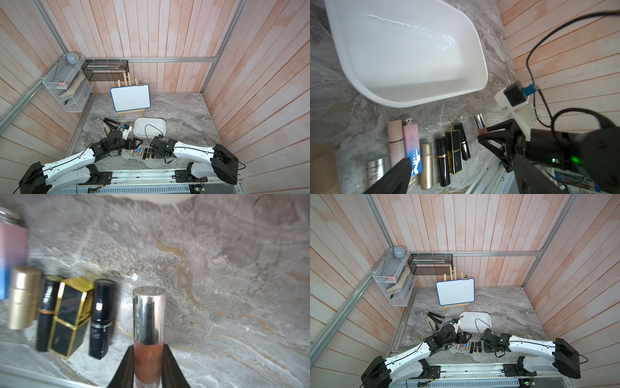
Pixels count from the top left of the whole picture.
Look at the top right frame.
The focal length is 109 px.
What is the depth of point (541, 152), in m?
0.179
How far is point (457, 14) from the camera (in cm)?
22.6
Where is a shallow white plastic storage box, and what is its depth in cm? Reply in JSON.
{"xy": [483, 65], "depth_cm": 25.6}
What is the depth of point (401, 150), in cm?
15.1
